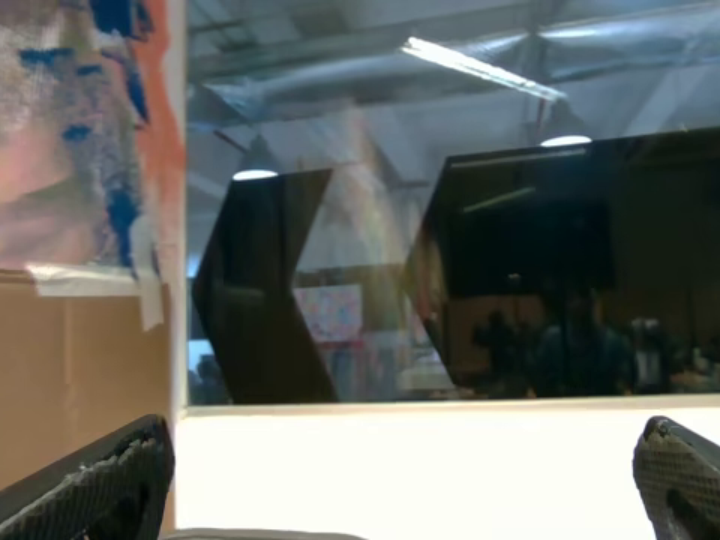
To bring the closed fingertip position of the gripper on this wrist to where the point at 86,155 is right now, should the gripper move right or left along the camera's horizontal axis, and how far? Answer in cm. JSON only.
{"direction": "left", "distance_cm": 41.0}

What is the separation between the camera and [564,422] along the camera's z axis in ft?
2.401

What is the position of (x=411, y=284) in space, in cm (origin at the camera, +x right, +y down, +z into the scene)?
(9.1, 2.5, 84.5)

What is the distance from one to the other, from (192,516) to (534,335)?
0.674 meters

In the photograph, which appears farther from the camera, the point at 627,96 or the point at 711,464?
the point at 627,96

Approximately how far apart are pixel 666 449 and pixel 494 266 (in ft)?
2.462

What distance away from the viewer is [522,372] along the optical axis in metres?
0.779

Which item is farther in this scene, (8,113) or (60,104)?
(60,104)

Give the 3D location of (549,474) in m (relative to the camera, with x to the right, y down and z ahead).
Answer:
(0.293, 0.317, 0.728)

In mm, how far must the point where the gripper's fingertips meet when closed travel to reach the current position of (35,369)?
693

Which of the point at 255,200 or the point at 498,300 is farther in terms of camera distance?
the point at 255,200

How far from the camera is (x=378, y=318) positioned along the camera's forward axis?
0.854m

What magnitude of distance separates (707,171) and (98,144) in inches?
37.70

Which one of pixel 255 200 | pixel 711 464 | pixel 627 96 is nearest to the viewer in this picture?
pixel 711 464

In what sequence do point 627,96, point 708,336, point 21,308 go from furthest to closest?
point 627,96
point 708,336
point 21,308

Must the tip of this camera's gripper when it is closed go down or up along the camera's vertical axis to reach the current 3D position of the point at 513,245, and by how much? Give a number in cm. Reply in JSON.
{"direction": "up", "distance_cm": 7.6}

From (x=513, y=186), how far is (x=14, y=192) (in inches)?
28.30

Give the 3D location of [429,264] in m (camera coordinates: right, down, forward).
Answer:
(0.122, -0.009, 0.841)

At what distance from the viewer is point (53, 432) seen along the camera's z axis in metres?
0.661

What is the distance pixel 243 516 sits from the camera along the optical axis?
2.799ft

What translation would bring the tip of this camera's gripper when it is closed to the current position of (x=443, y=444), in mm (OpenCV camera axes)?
(128, 248, 682)

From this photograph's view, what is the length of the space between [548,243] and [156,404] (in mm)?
708

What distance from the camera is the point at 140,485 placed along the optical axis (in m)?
0.092

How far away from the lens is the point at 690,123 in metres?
0.747

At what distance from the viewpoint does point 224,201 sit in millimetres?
954

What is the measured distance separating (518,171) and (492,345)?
30.0 centimetres

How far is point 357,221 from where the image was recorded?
0.883 m
